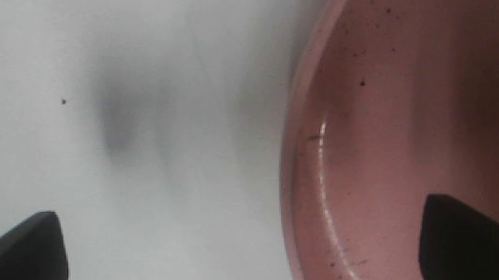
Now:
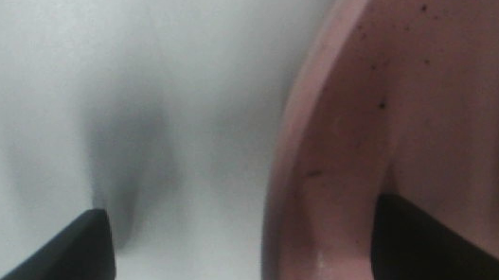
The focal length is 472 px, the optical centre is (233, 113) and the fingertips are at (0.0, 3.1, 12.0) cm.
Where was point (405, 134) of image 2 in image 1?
[382, 104]
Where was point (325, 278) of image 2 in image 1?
[327, 224]
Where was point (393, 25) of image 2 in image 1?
[367, 23]
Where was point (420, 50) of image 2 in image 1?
[388, 41]
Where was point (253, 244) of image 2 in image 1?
[274, 194]
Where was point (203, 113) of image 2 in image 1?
[231, 101]
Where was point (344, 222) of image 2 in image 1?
[339, 176]
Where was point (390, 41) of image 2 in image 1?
[366, 35]
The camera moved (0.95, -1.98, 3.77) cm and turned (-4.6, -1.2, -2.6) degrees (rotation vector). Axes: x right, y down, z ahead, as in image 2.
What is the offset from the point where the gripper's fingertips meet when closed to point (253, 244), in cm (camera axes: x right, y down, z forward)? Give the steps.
Match in image 1: (274, 194)
Lens distortion: small
With the camera's turn undone = (274, 194) rotated by (4.6, 1.2, 2.6) degrees = (281, 158)
Shift in y = 158 - 244 = -86 px
Pixels from centre = 158 - 113 = 45 px
Depth = (focal length * move down - pixels from centre * move ahead) / shift = (472 * (-1.98) - 45 * 3.77) / (-86) = (-934.56 - 169.65) / (-86) = -1104.21 / (-86) = 12.8 cm
Right of the camera = (x - centre x) * depth / focal length = (253 - 233) * 12.8 / 472 = 0.5 cm
Down from the camera = (y - centre y) * depth / focal length = (244 - 113) * 12.8 / 472 = 3.6 cm
Offset = (right, down, depth) - fingertips = (0.5, 3.6, 12.8) - (0.0, 3.1, 12.0) = (0.5, 0.5, 0.8) cm
Between the fingers? maybe
